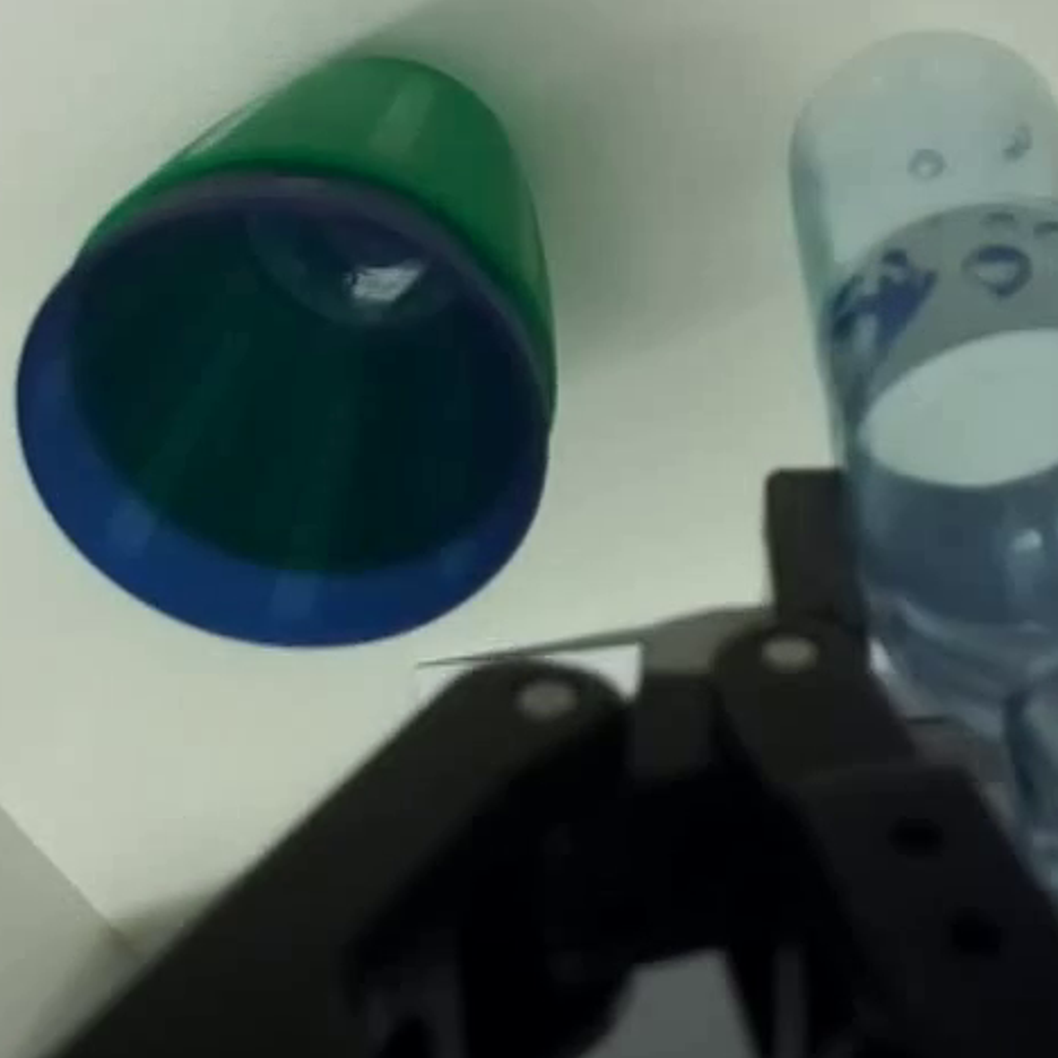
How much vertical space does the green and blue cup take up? In this pose, the height of the green and blue cup is 9.5 centimetres.
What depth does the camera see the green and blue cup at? The green and blue cup has a depth from the camera of 31.0 centimetres.
